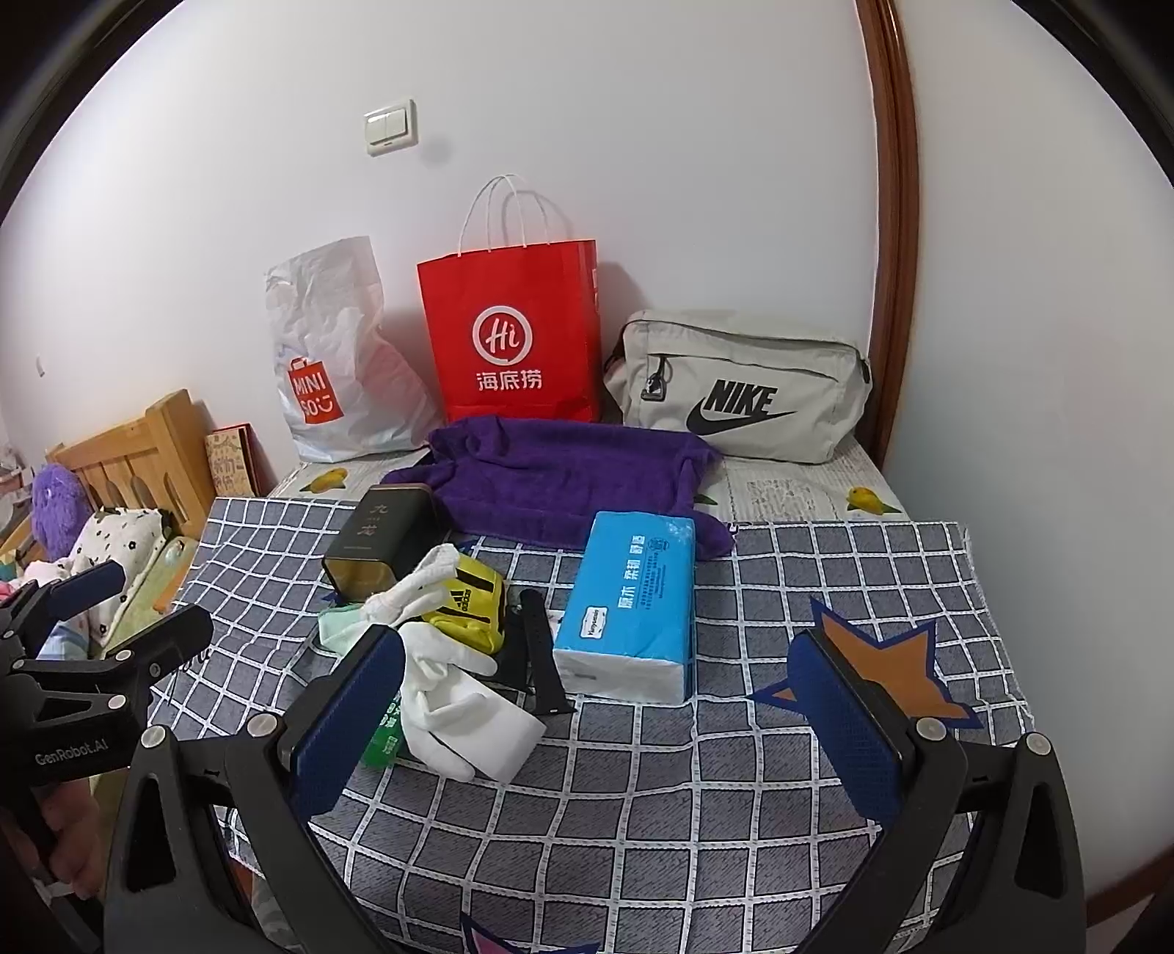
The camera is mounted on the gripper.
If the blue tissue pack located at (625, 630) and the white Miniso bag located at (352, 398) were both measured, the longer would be the white Miniso bag.
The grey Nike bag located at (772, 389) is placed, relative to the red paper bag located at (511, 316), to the right in this shot.
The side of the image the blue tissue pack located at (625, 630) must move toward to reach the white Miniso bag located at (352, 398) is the left.
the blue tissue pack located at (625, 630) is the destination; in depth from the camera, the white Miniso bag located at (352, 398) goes closer
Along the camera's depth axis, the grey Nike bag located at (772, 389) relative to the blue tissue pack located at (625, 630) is farther.
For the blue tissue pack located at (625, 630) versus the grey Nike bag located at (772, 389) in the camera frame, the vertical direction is down.
